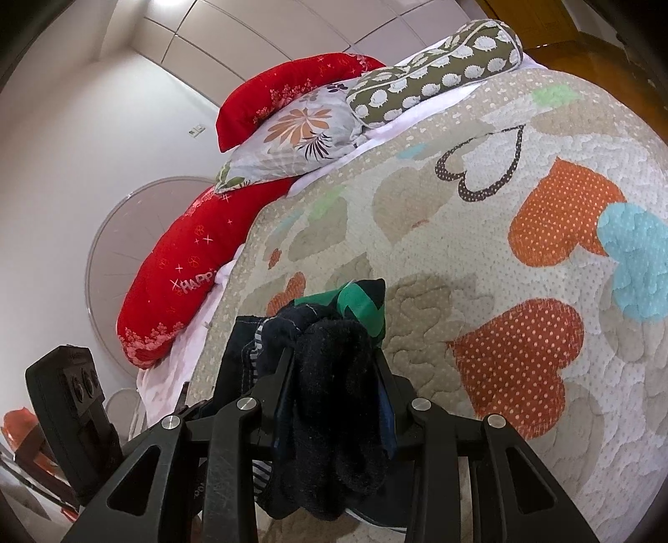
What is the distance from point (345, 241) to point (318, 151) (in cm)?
32.3

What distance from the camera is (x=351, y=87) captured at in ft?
1.929

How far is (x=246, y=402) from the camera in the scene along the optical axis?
7.4cm

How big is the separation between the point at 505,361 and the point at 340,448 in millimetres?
114

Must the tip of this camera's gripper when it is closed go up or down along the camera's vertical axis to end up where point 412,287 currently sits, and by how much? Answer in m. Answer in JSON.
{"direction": "up", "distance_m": 0.037}

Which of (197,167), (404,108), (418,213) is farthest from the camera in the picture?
(197,167)

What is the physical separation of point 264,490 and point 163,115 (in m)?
2.453

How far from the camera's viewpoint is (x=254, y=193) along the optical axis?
65.9cm

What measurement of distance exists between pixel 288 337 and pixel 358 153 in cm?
47.9

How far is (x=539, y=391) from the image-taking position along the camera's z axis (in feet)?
0.336

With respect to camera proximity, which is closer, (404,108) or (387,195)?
(387,195)

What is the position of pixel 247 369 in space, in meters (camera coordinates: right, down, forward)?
(-0.059, 0.059, 0.171)

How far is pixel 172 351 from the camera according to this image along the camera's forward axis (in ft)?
2.633

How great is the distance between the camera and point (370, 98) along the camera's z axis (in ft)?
1.345

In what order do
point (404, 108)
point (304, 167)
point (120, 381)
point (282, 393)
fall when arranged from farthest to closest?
point (120, 381)
point (304, 167)
point (404, 108)
point (282, 393)

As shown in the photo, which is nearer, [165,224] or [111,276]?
[111,276]

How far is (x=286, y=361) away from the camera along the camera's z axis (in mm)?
99

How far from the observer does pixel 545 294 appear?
0.124 m

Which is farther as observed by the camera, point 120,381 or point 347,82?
point 120,381

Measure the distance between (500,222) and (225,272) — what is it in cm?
68.1

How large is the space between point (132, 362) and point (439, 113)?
121.4cm

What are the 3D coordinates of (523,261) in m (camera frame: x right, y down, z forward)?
(0.140, -0.019, 0.146)

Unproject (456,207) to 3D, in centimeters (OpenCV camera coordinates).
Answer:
(12.4, -7.8, 22.1)

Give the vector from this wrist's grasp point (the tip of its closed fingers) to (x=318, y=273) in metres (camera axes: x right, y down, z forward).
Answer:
(-0.016, -0.055, 0.210)

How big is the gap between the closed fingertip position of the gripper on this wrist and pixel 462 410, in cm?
9.4

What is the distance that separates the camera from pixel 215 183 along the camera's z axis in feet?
2.141

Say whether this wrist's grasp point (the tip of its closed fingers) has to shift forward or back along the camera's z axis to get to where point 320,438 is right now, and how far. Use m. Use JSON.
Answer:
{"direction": "back", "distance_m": 0.037}
